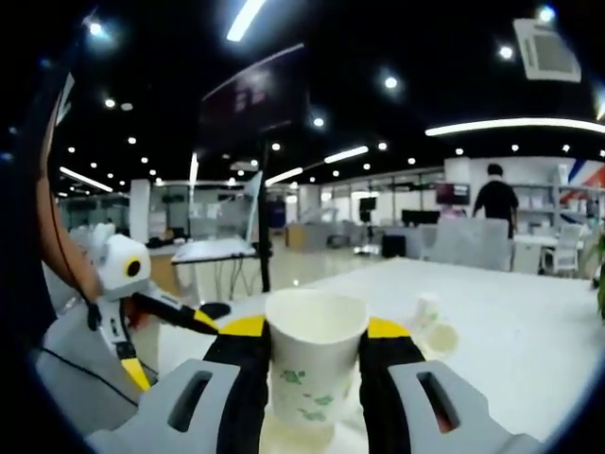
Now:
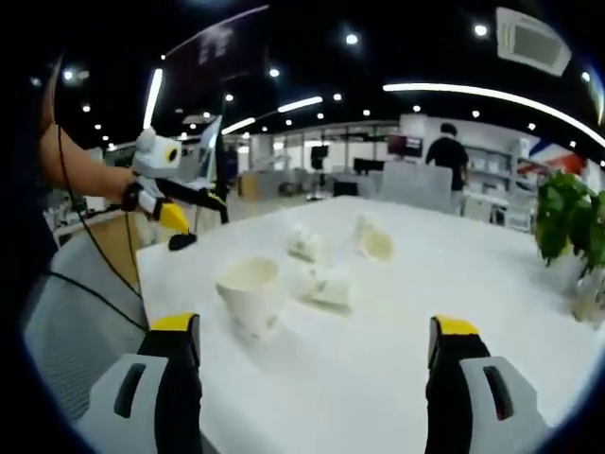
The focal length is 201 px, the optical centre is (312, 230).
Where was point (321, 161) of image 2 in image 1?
[369, 213]
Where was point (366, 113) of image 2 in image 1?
[411, 161]
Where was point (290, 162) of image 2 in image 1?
[338, 214]
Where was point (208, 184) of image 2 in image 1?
[247, 249]
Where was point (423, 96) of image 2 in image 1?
[465, 138]
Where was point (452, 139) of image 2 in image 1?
[500, 181]
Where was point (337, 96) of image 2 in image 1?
[383, 145]
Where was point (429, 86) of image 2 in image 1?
[469, 126]
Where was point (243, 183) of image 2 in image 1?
[290, 235]
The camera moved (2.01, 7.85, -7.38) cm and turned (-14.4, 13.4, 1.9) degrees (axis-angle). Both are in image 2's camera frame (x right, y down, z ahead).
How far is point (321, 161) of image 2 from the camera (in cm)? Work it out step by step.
In image 1: (369, 213)
Lens distortion: small
With the camera's turn undone = (369, 213) rotated by (14.4, -13.4, -1.9) degrees = (321, 160)
Disparity in y = 160 - 161 = -1 px, too small to triangulate
Depth by eye ≈ 488.1 cm
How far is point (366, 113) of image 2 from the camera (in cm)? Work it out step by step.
In image 1: (411, 161)
Lens distortion: too large to triangulate
Depth by eye ≈ 492.5 cm
